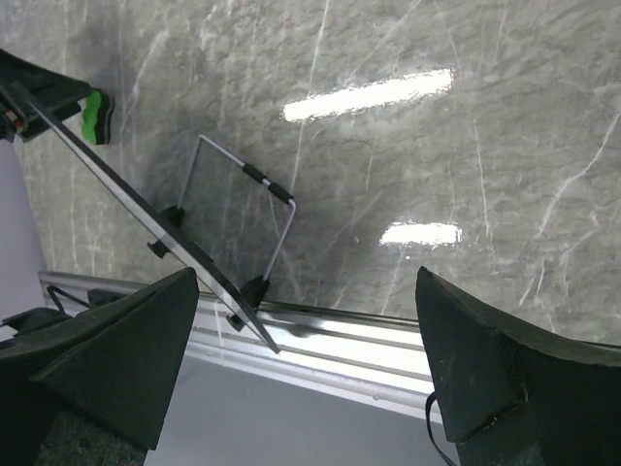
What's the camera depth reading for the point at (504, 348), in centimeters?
I'd estimate 7.8 centimetres.

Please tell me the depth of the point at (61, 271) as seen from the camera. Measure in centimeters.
The point at (61, 271) sits about 70.6 centimetres away.

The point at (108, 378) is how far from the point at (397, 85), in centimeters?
I get 28.7 centimetres.

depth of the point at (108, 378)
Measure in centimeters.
About 8.8 centimetres from the camera.

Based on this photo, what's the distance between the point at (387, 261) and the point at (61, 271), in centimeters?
Approximately 65.5 centimetres.

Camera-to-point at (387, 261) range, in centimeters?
I'd estimate 34.4 centimetres.

